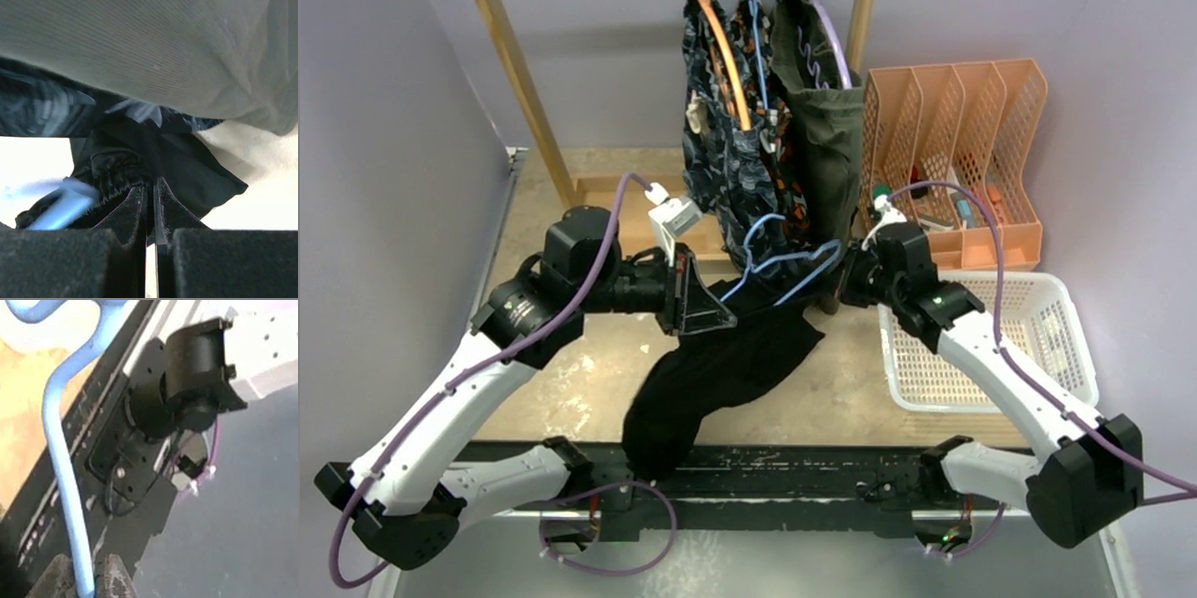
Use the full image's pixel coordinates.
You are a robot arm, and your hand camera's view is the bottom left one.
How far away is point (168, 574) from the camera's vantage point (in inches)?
23.32

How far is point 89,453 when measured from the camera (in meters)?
0.566

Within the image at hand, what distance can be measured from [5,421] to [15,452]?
0.030 m

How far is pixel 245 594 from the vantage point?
0.655 m

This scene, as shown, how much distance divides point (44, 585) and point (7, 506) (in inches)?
15.99

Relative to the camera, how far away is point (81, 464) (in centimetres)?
55.9

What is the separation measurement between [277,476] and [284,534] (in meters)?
0.077

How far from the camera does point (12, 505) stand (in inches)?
20.07

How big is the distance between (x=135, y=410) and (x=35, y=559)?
7.49 inches

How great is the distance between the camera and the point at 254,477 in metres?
0.726

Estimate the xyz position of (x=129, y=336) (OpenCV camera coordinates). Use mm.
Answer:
(-23, -128, 659)

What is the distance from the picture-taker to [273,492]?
0.742m

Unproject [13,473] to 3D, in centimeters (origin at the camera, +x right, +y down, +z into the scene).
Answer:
(-12.4, 2.3, 51.9)

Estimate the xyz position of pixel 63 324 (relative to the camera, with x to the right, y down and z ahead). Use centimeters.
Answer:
(-8.9, -12.7, 59.1)

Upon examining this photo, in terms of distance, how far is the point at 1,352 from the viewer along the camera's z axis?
1.790ft

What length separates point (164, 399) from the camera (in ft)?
1.844
